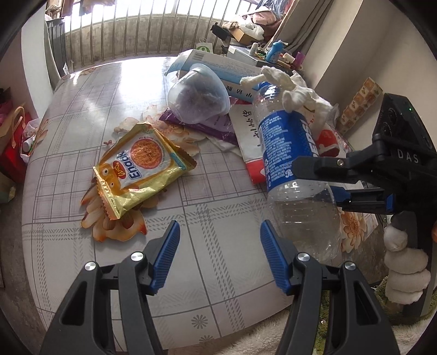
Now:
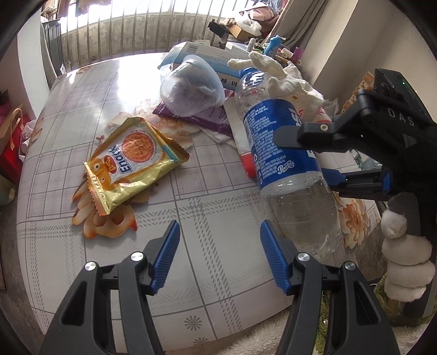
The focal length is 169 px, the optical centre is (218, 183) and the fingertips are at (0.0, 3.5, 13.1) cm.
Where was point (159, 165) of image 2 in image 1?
[168, 171]
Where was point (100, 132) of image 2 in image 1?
[107, 137]
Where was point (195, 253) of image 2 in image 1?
[202, 256]
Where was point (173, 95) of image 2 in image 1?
[179, 102]
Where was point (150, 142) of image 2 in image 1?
[158, 149]
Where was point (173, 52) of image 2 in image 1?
[179, 59]
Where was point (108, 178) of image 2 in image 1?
[118, 183]
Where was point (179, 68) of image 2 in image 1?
[186, 76]
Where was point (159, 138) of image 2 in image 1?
[167, 145]
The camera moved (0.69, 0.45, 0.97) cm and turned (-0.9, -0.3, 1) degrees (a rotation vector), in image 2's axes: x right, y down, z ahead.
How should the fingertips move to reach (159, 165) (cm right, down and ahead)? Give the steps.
Match in image 1: (168, 171)
Lens distortion: small
Corrected for the turn = (168, 171) rotated by (0.9, 0.3, -1) degrees = (169, 169)
Parallax in x = 169 − 159 = 10 px
Pixels from centre = 169 − 218 = -49 px
Depth = (focal length × move right − pixels from centre × move ahead) ÷ parallax = (169 × 0.69 − (-49) × 0.97) ÷ 10 = (116.61 − (-47.53)) ÷ 10 = 164.14 ÷ 10 = 16.4 cm
Right of the camera ≈ -6.0 cm
Down from the camera ≈ -1.9 cm
From the fingertips = (right, down, depth) − fingertips = (-6.0, -1.9, 16.4) − (0.0, 3.5, 13.1) = (-6.0, -5.4, 3.3) cm
Is that point where the fingertips would close? no
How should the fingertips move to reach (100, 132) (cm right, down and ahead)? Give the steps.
Match in image 1: (107, 137)
Lens distortion: too large to triangulate
Depth ≈ 17.4 cm
Right of the camera ≈ -15.6 cm
Down from the camera ≈ -6.8 cm
From the fingertips = (right, down, depth) − fingertips = (-15.6, -6.8, 17.4) − (0.0, 3.5, 13.1) = (-15.6, -10.3, 4.3) cm
Is that point where the fingertips would close? no
